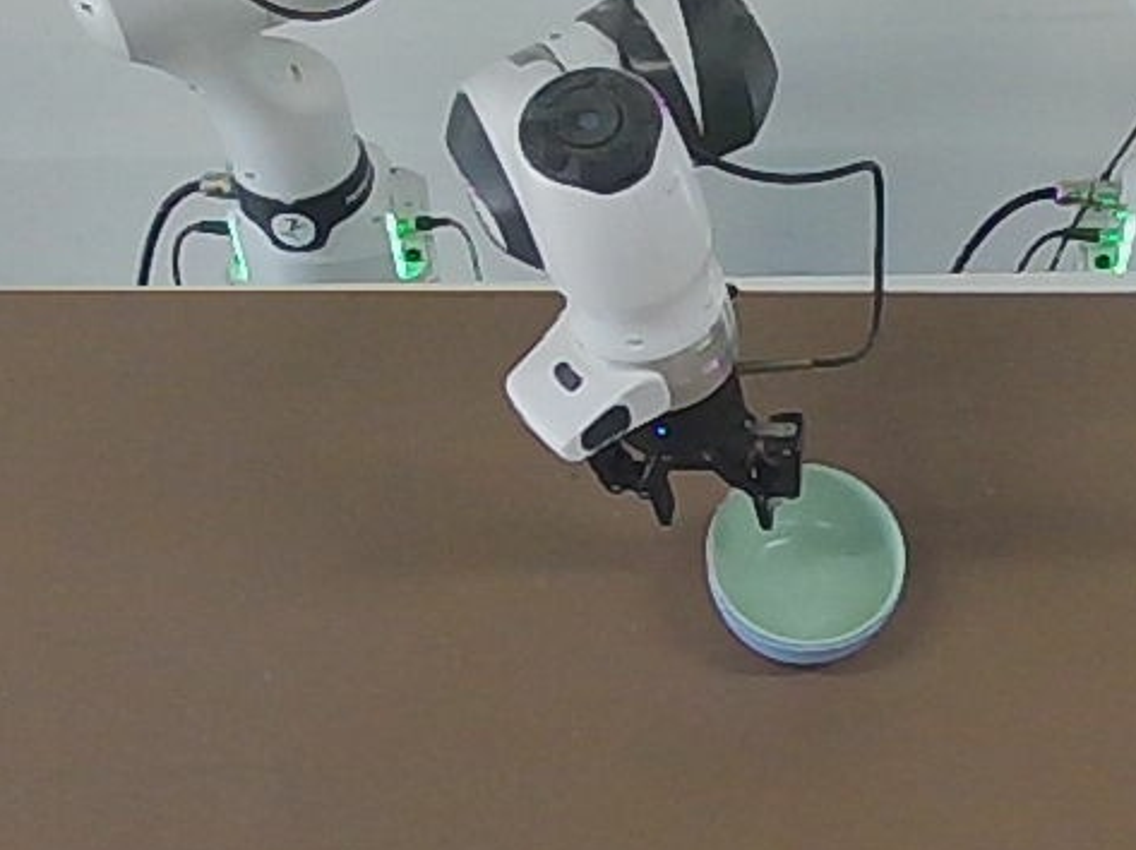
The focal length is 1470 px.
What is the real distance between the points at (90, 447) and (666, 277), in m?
0.62
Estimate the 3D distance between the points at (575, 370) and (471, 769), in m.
0.32
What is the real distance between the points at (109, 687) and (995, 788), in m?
0.61
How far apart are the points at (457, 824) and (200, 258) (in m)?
0.72
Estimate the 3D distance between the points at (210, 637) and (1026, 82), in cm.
126.0
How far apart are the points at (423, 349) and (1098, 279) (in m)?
0.64
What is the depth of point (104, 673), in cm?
101.8
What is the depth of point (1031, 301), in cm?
124.7
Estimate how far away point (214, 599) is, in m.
1.05
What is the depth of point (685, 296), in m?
0.76
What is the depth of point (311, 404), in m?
1.17
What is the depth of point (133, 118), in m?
1.82
